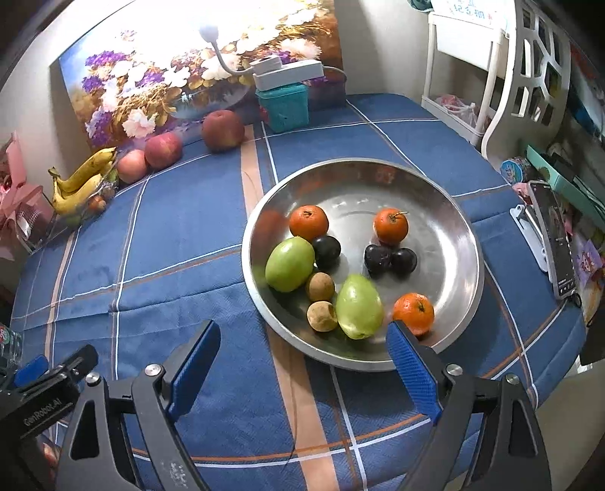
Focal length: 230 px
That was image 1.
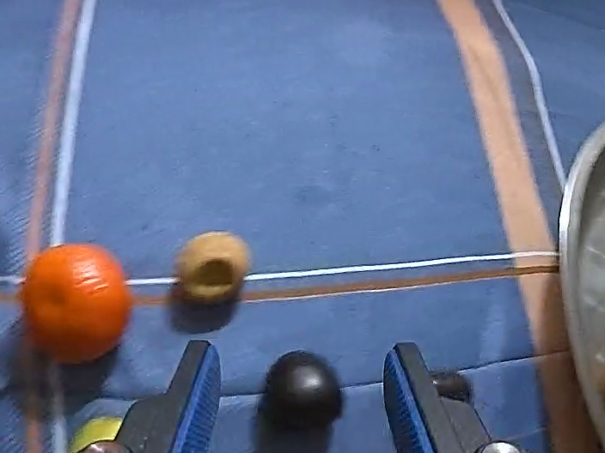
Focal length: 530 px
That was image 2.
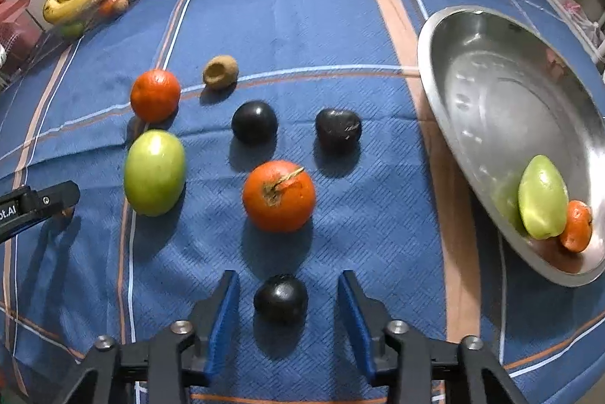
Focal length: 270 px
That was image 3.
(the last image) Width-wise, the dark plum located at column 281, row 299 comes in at 2.5 centimeters.
